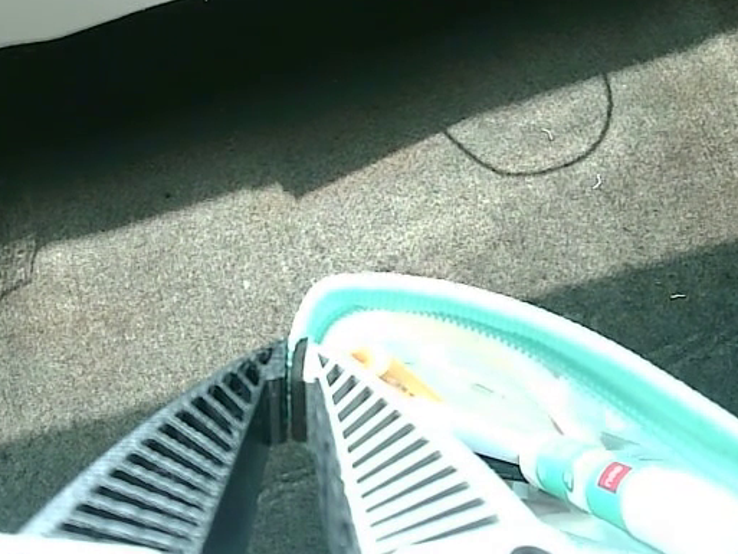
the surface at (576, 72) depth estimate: 24.5 centimetres
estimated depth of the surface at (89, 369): 24.7 centimetres
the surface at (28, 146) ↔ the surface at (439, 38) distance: 16.1 centimetres
